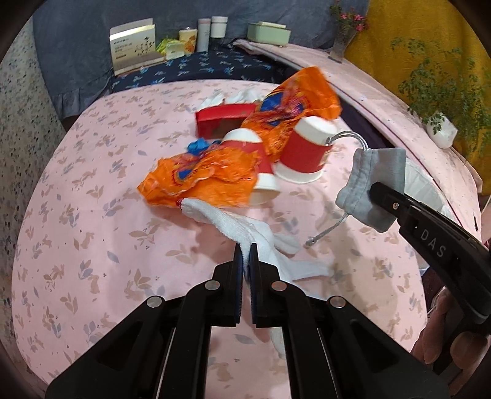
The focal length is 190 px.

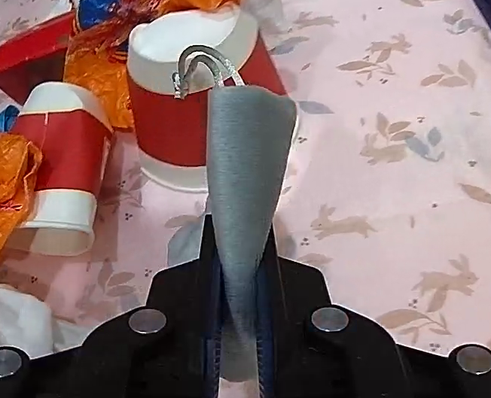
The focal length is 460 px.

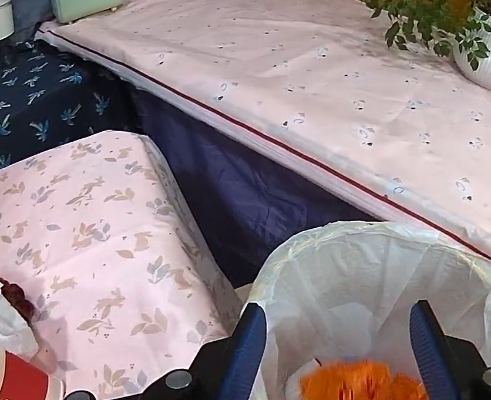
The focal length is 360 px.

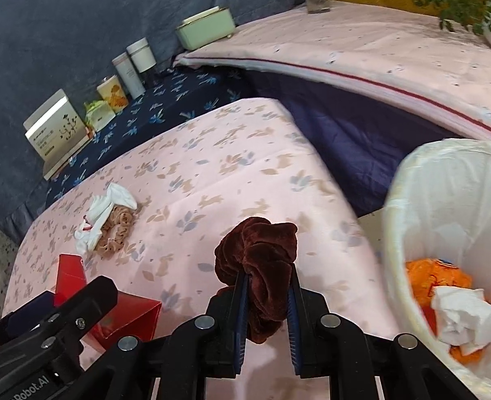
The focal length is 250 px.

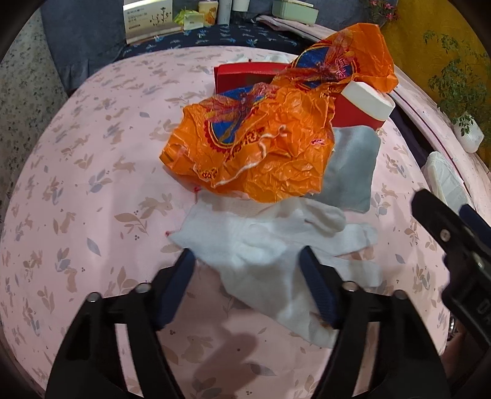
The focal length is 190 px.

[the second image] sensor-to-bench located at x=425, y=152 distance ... 23.2cm
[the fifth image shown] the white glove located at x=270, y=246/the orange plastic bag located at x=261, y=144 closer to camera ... The orange plastic bag
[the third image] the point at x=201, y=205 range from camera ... 86.0cm
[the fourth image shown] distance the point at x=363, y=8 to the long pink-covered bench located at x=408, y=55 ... 66.8cm
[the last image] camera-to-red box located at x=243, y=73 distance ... 16.4cm
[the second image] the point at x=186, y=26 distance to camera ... 18.6cm
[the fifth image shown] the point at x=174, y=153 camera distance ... 14.1cm
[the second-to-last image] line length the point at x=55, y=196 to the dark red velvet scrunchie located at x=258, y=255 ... 70.5cm
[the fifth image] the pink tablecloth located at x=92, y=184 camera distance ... 13.9cm
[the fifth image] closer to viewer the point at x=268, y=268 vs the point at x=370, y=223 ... The point at x=268, y=268
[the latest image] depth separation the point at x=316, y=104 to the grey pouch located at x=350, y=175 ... 2.4cm
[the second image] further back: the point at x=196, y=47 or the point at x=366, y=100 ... The point at x=366, y=100
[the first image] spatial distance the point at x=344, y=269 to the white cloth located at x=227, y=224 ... 15.8cm
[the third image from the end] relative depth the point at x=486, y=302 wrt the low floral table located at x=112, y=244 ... -6.8cm
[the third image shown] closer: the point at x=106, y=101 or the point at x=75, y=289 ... The point at x=75, y=289
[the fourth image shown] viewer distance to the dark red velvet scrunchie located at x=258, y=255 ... 11.1cm
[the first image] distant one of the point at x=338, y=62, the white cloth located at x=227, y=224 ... The point at x=338, y=62
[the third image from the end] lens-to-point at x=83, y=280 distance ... 30.8cm
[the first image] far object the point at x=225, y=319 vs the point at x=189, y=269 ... The point at x=189, y=269
